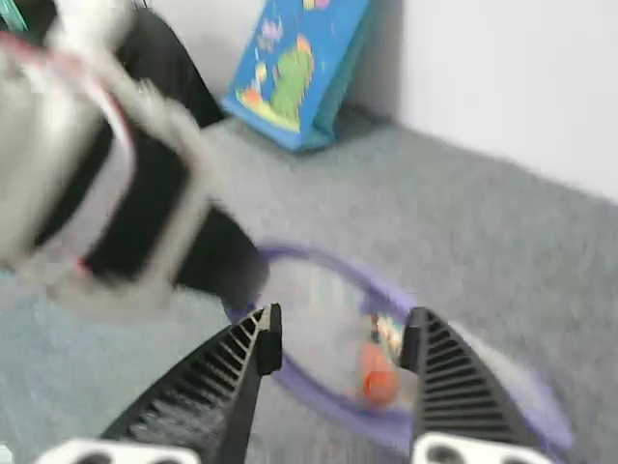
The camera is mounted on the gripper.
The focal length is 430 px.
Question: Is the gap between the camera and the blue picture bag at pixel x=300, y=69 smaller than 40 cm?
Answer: No

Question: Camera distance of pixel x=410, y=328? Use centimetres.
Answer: I'd estimate 12.4 cm.

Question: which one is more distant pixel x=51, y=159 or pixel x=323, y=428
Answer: That's pixel x=323, y=428.

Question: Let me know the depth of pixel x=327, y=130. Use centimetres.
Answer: Its depth is about 61.3 cm.

